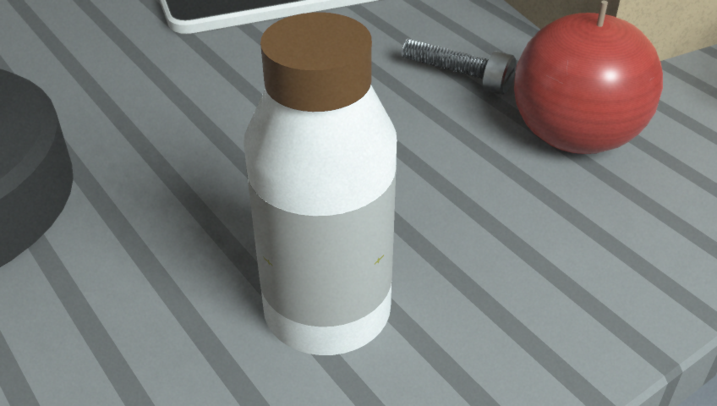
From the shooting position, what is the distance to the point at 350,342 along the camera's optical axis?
0.277 m

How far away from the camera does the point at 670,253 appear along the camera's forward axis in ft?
1.030

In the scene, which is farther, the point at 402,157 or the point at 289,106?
the point at 402,157

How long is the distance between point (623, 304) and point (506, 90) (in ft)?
0.439

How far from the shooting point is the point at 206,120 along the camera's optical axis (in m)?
0.377

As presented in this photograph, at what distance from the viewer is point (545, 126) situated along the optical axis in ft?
1.109

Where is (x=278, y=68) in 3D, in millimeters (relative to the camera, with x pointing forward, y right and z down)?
(216, -21, -35)

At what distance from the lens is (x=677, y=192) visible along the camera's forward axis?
0.340 meters

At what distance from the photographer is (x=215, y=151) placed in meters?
0.360

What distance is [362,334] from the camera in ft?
0.909

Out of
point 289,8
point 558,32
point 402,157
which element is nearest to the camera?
point 558,32

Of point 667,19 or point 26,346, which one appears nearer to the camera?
point 26,346

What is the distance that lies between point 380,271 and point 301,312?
29mm

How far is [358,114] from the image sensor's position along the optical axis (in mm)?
227

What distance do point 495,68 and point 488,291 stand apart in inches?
4.88

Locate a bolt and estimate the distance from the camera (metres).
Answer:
(488,71), 0.381 metres

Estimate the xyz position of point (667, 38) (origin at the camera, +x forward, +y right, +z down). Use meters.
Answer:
(0.405, 0.151, -0.080)
